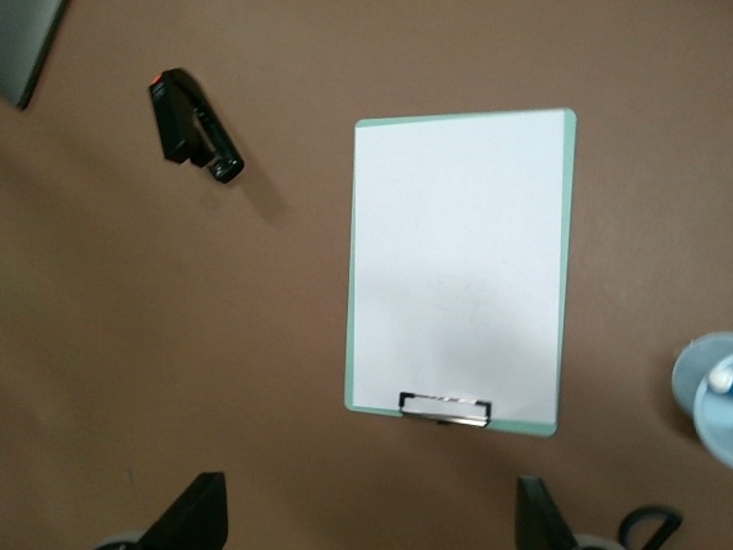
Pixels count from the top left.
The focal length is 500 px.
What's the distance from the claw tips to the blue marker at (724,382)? approximately 10.9in
